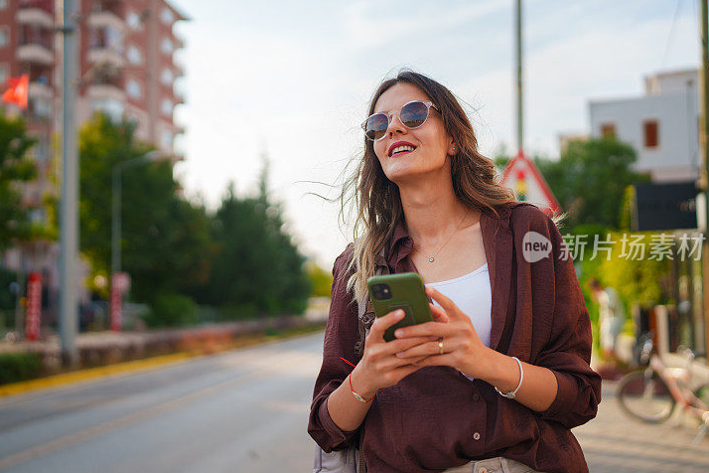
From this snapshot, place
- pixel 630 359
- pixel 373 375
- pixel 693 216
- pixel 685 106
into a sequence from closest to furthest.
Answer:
pixel 373 375 → pixel 693 216 → pixel 630 359 → pixel 685 106

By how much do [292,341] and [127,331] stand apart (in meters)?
8.07

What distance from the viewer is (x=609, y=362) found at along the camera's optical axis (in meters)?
14.1

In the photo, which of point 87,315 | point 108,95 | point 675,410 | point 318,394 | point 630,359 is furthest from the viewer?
point 108,95

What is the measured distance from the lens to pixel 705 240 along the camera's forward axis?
8.27m

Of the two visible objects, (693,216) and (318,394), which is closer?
(318,394)

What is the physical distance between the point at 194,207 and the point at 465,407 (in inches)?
1454

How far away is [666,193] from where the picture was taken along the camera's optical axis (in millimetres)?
7537

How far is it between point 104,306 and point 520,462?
162 feet

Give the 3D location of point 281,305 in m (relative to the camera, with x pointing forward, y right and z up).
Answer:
(50.54, -4.94, -4.67)

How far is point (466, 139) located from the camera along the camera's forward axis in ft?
7.62

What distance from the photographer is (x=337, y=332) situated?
2.16m

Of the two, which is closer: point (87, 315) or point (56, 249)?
point (87, 315)

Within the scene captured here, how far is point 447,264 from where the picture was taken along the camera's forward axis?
2143mm

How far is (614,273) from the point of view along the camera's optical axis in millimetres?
16262

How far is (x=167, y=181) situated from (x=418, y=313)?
1444 inches

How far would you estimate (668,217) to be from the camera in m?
7.25

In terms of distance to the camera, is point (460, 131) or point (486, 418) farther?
point (460, 131)

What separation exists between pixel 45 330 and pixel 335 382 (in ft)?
96.1

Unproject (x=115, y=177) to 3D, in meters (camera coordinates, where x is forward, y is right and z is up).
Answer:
(34.19, -10.94, 2.70)

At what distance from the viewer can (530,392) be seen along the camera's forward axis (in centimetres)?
185

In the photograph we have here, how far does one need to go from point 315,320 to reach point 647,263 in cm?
4312

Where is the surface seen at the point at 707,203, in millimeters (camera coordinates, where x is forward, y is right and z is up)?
(7906, 3704, 348)
